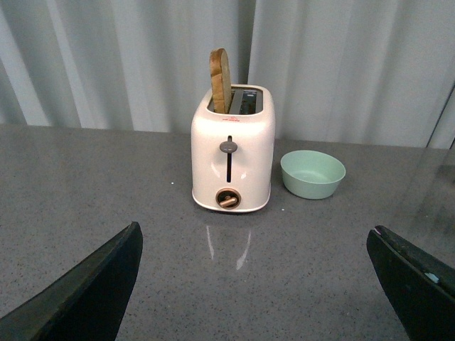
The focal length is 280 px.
end effector tip to the toaster located at (232, 153) distance ... 30 cm.
